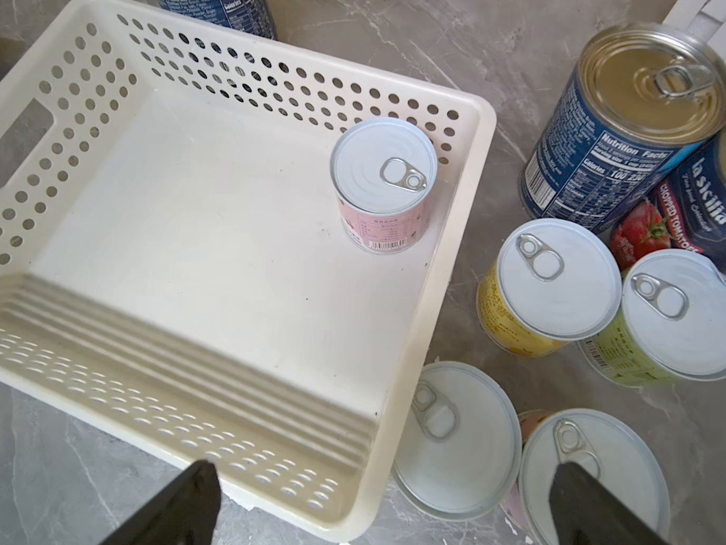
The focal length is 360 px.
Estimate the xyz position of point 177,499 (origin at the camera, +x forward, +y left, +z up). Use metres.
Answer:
(0.082, 0.042, -0.048)

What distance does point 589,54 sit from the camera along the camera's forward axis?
0.700 feet

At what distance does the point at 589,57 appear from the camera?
0.21 meters

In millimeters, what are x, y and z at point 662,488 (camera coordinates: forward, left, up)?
(178, -156, -105)

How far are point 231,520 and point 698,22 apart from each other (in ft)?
1.65

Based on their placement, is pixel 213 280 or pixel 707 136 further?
pixel 213 280

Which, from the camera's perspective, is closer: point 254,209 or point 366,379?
point 366,379

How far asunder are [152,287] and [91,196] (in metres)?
0.11

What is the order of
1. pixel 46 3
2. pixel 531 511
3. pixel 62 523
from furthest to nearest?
1. pixel 46 3
2. pixel 62 523
3. pixel 531 511

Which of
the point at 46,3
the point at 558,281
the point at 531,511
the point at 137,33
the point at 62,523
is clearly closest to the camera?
the point at 531,511

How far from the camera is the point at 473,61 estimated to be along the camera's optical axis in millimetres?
361

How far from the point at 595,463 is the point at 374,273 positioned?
182 mm

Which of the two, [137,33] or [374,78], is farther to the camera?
[137,33]

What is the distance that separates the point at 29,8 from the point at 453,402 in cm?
58.8

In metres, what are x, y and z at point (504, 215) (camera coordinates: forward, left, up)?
(0.300, -0.122, 0.045)

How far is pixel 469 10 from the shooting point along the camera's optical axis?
1.266 feet

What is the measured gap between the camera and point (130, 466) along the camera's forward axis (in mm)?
257

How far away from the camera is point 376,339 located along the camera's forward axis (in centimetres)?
27.2

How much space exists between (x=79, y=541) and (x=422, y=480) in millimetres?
236

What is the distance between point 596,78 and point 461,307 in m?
0.16

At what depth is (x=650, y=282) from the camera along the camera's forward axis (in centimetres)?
21.3

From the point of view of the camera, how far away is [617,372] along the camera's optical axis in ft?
0.78

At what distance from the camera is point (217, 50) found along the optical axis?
299 millimetres
